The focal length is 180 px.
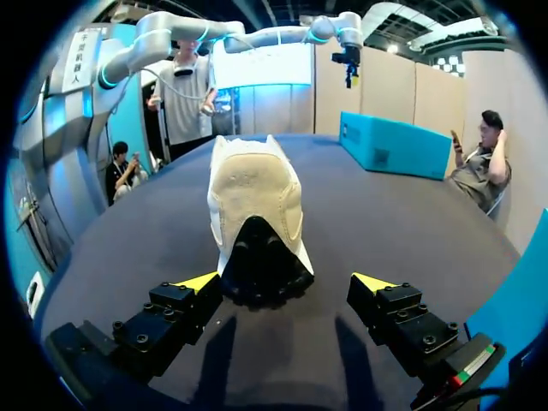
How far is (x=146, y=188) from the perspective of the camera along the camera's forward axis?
14.51 inches

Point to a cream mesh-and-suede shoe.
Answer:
(257, 201)

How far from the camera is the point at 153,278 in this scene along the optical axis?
0.155m

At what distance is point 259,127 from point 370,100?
4.704 feet

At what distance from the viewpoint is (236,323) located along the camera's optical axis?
12.6cm

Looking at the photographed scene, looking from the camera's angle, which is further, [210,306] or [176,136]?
[176,136]

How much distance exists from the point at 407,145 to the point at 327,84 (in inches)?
69.98

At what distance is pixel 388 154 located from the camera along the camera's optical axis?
0.397 m

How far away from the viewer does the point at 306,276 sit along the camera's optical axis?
148 millimetres

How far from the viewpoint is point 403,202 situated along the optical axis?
29.2 cm

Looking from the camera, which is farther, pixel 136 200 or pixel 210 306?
pixel 136 200

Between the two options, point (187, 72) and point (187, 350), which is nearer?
point (187, 350)

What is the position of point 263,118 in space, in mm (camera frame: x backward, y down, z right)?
(-1935, -1091, -270)

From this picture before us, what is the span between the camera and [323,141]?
0.731 metres

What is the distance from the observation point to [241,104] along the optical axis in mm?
1899

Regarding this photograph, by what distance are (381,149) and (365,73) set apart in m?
2.081

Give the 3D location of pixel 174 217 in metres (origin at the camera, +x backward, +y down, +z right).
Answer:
(-0.257, 0.012, -0.185)

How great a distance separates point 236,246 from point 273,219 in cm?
3.0
